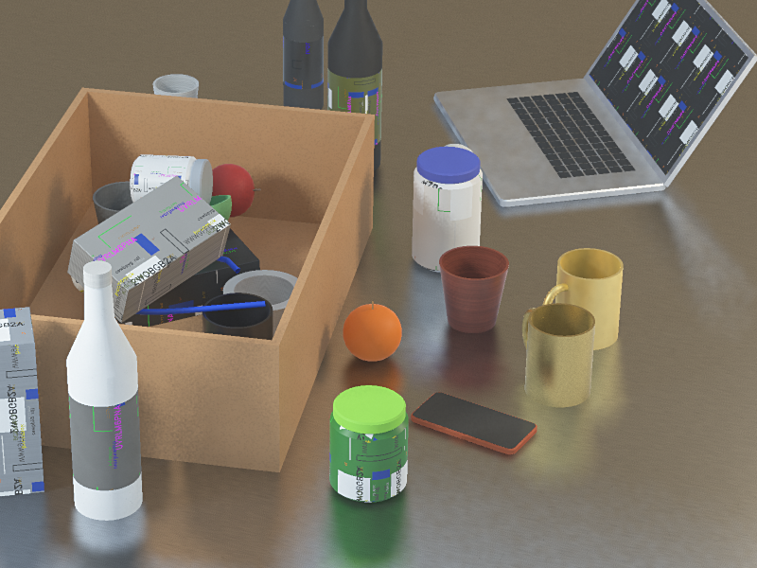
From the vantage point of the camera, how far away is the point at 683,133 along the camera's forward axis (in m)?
3.412

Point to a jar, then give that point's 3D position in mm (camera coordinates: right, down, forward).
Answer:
(368, 444), at (-11, 178, 2698)

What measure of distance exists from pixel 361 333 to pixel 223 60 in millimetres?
925

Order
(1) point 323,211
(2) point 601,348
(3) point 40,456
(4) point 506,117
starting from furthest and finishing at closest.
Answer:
(4) point 506,117 > (1) point 323,211 > (2) point 601,348 > (3) point 40,456

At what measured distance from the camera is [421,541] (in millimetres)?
2681

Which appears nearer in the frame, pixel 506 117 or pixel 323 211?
pixel 323 211

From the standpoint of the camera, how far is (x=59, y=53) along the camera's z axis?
3.781 m

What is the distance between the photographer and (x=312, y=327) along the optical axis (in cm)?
291.4

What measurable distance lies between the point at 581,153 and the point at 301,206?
0.442 m

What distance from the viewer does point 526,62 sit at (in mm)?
3781

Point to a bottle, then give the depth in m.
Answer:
(103,407), 2.633 m

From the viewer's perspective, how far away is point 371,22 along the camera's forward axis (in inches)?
132.20

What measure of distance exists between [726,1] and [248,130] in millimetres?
1084

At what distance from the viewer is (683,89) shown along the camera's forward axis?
3455 mm

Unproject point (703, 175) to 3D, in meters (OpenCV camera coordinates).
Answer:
(0.461, -0.154, 3.456)

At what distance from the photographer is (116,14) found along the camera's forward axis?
3.914 meters

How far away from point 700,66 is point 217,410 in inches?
40.63

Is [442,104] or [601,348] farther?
[442,104]

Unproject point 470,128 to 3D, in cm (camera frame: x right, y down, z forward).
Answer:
(13.4, -22.7, 354.9)
